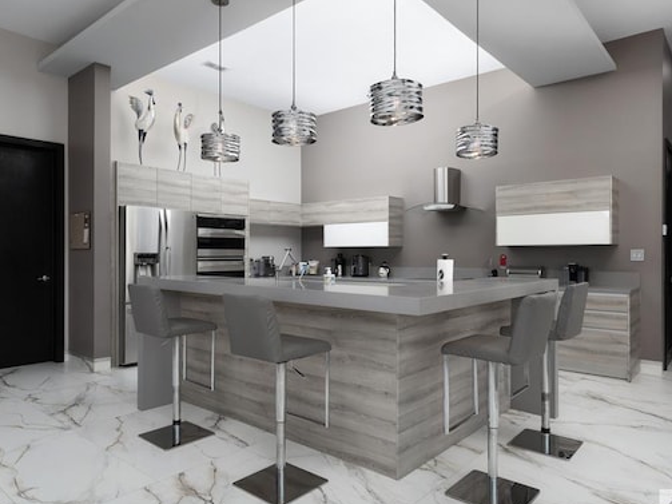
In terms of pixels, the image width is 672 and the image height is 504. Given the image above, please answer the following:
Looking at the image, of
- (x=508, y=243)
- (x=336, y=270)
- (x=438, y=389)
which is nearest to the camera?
(x=438, y=389)

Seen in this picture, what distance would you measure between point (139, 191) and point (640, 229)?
5.13 m

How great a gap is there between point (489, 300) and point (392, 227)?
4013 millimetres

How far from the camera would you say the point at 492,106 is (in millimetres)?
5951

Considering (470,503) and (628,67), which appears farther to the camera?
(628,67)

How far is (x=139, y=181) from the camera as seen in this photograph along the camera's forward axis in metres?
5.32

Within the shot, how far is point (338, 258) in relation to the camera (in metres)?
7.39

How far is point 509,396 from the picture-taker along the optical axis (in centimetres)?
361

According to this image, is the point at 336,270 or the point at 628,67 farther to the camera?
the point at 336,270

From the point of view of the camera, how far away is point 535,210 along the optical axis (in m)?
5.17

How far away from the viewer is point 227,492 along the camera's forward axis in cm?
240

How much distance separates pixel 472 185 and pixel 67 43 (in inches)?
180

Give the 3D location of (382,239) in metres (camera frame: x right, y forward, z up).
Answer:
(0.62, 6.63, 0.16)

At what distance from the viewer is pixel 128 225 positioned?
5.01m

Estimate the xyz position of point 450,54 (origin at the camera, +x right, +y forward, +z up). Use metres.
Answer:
(1.27, 5.49, 2.18)

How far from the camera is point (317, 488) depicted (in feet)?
7.98

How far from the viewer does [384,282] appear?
10.8ft

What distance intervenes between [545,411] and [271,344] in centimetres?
181

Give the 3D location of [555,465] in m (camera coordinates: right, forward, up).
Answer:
(1.20, 2.74, -1.17)

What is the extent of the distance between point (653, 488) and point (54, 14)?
18.6ft

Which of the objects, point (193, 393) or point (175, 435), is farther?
point (193, 393)

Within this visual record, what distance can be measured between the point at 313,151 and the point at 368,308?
237 inches

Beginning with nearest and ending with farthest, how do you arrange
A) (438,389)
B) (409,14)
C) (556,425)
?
(438,389) < (556,425) < (409,14)
